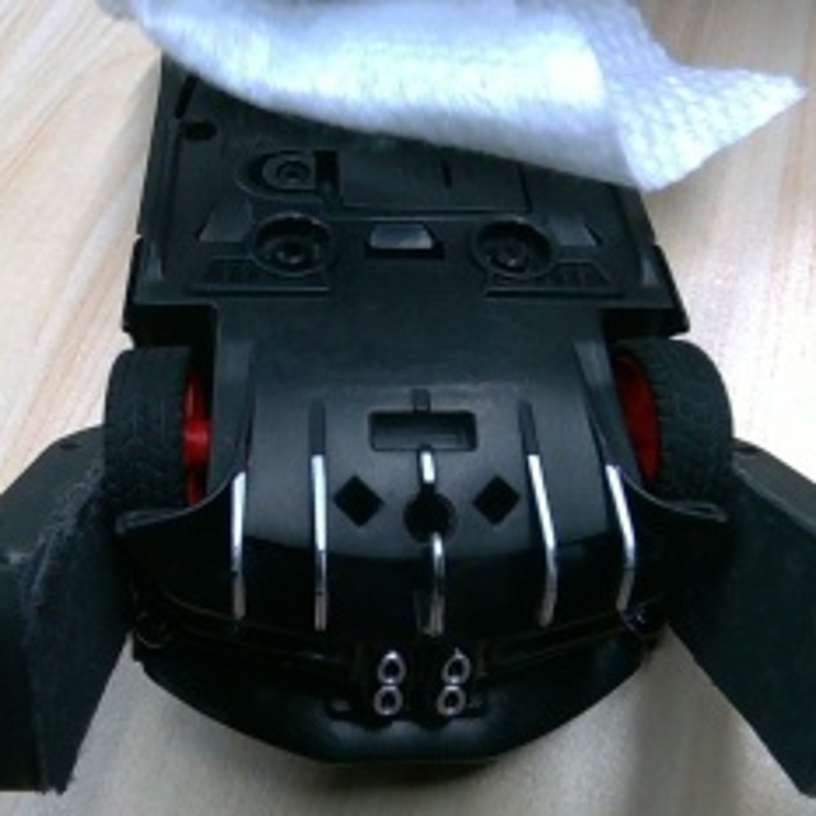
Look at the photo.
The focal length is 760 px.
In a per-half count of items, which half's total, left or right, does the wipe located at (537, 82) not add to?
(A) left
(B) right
(A)
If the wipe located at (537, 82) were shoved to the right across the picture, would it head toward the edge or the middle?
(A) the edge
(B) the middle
(A)
